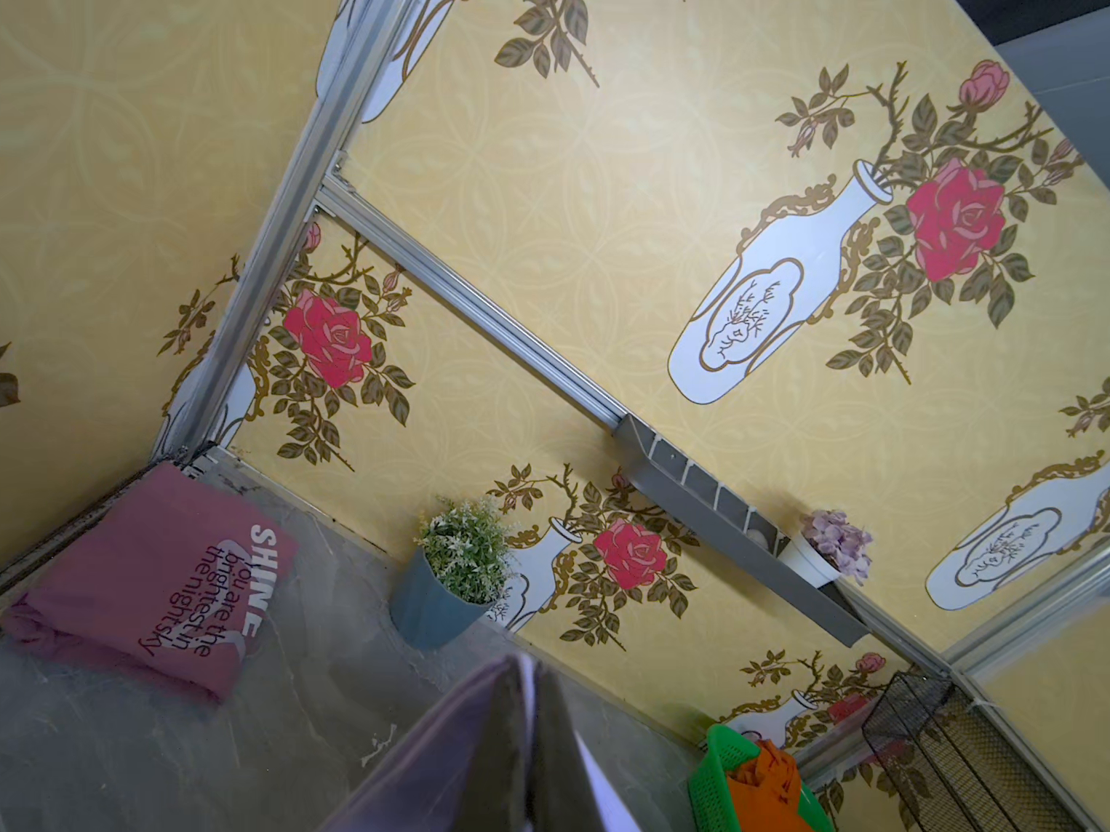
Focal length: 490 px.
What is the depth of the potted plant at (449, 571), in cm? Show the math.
Real size ≈ 13.1 cm
Endpoints: (413, 557), (502, 592)
Apparent size = √((502 − 413)² + (592 − 557)²) = 96 px
Depth = focal length × real size / apparent size = 490 × 13.1 / 96 = 66.9 cm
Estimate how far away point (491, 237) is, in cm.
62.2
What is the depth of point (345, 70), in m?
0.535
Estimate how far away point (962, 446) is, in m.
0.691
